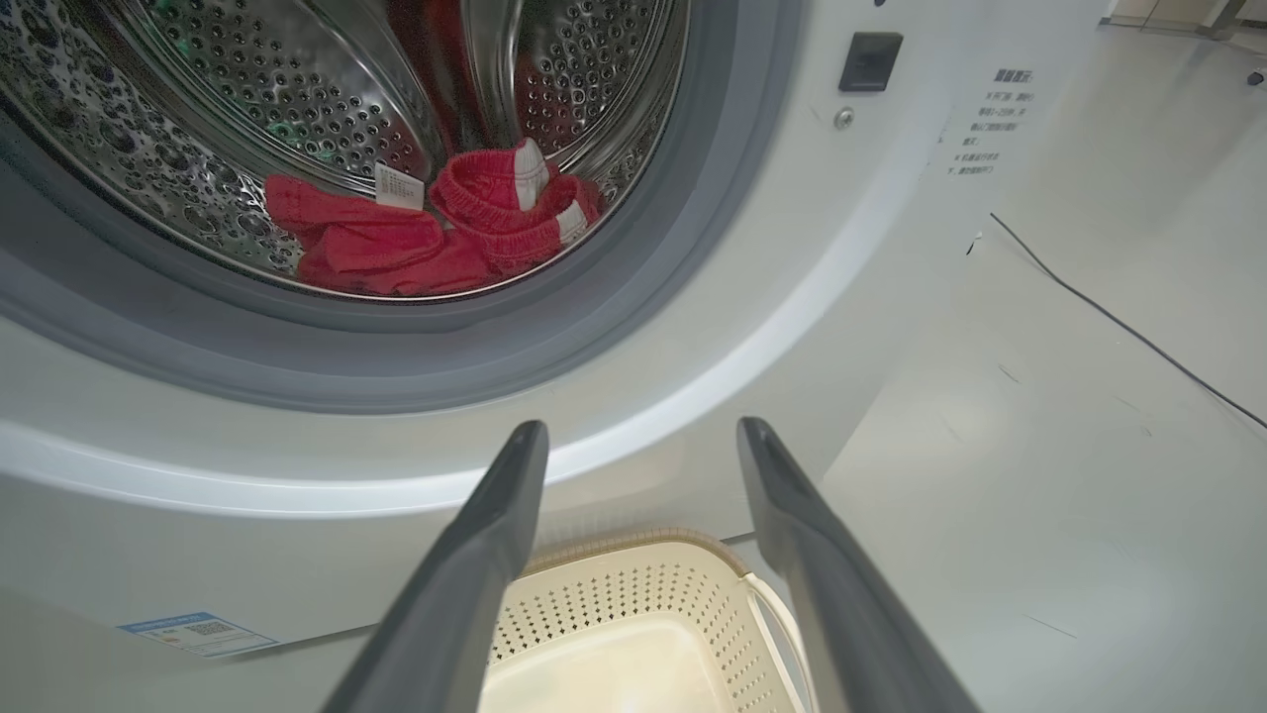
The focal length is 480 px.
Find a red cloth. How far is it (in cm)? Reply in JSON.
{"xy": [380, 251], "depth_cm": 27.7}
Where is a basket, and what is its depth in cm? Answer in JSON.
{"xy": [631, 635], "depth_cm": 45.6}
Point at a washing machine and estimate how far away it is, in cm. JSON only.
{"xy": [257, 417], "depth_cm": 23.9}
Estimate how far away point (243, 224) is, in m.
0.26
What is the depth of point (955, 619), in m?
0.48
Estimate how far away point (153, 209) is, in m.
0.23
